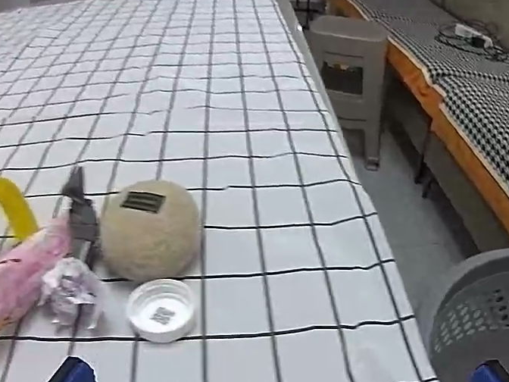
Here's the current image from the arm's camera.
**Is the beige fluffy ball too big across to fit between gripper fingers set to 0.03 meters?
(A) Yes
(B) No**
(A) Yes

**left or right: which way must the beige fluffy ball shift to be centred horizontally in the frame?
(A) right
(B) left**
(A) right

